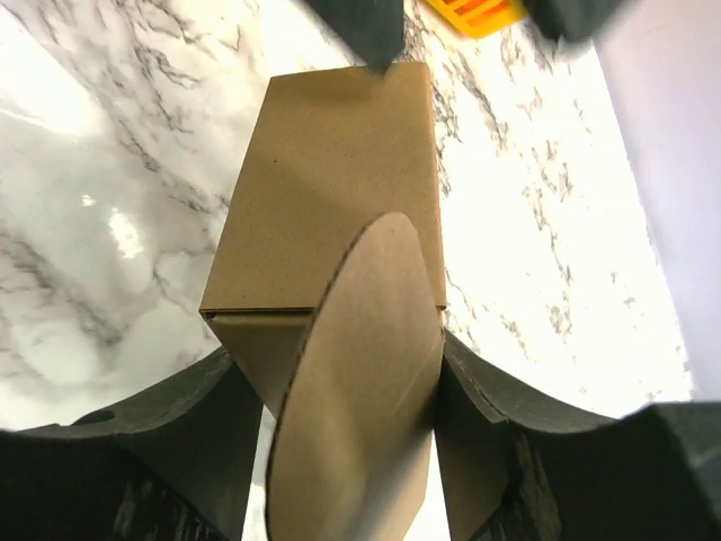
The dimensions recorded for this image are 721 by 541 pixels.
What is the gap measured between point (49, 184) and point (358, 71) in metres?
0.18

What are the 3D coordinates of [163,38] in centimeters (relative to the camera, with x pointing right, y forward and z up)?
(-11.5, 25.1, 13.4)

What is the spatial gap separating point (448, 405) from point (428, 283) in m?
0.03

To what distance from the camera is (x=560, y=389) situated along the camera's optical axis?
1.432ft

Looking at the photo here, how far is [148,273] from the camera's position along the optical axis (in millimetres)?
238

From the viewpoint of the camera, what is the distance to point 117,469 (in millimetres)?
58

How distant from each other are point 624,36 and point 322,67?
412 mm

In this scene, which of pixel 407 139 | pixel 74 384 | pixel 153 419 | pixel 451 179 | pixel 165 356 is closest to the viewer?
pixel 153 419

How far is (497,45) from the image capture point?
0.42 metres

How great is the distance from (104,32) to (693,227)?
2.069 feet

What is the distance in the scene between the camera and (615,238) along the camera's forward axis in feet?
1.71

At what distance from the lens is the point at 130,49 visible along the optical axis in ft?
0.79

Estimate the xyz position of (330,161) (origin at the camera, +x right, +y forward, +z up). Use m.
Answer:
(-0.008, 0.110, 0.028)

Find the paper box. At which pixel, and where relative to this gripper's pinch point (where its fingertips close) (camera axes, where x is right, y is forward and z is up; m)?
[327,192], offset (-0.002, -0.045, 0.038)

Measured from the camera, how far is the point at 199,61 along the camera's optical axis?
0.26 m

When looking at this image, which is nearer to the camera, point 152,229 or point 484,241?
point 152,229

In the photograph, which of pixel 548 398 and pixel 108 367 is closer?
pixel 548 398

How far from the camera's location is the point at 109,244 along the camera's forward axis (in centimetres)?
22.9
